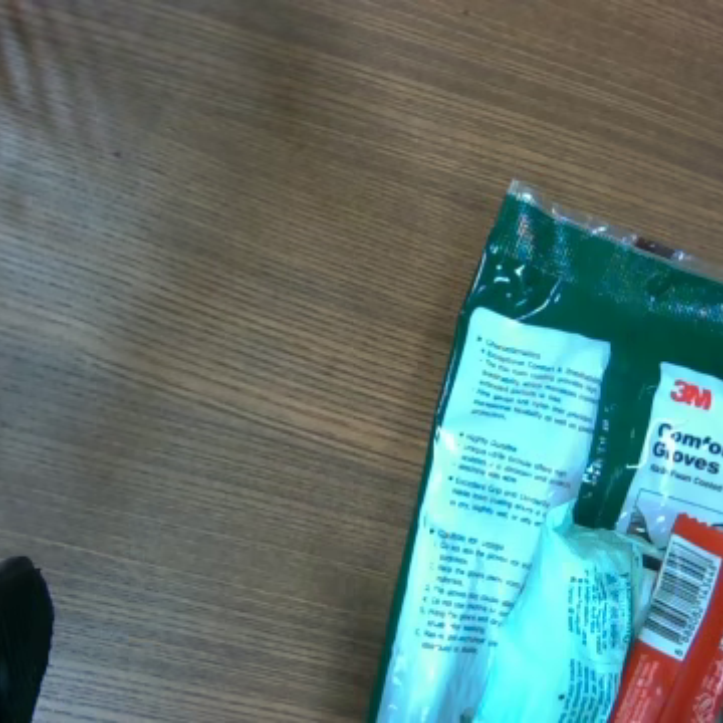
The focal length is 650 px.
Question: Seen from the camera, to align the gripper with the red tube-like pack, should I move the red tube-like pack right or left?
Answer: left

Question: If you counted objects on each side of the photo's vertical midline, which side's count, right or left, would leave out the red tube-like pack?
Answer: left

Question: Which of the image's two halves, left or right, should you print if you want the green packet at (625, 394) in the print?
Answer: right

